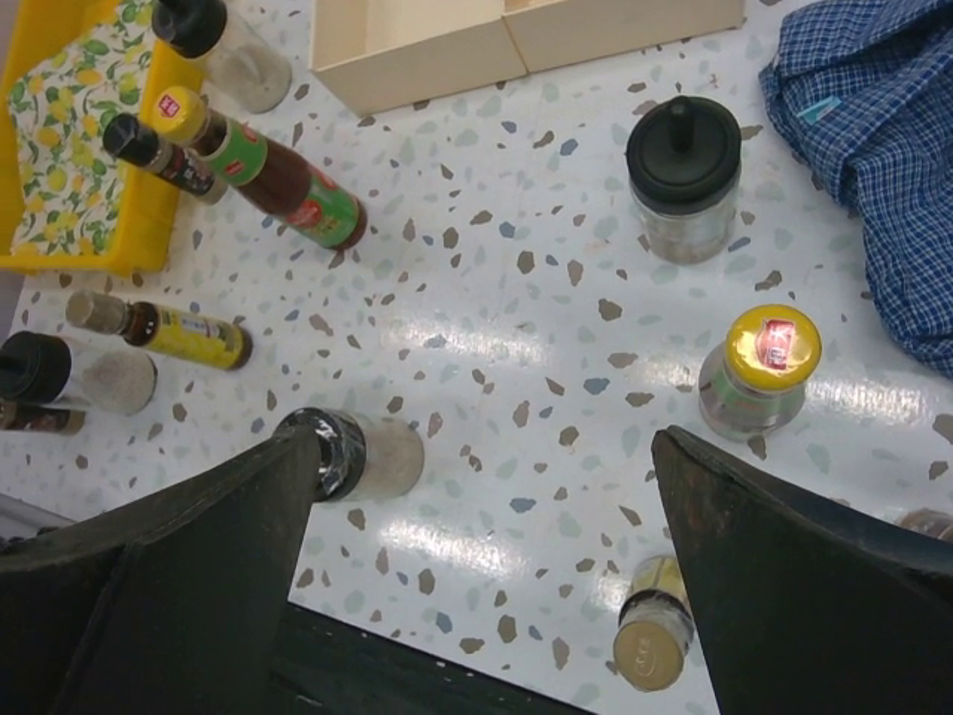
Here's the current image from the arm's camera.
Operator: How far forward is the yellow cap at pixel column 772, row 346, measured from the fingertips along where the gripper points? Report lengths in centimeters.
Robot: 6.2 cm.
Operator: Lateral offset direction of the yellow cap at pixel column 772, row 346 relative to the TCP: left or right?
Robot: Right.
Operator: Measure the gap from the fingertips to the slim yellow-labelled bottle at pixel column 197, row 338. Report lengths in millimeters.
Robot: 415 mm.
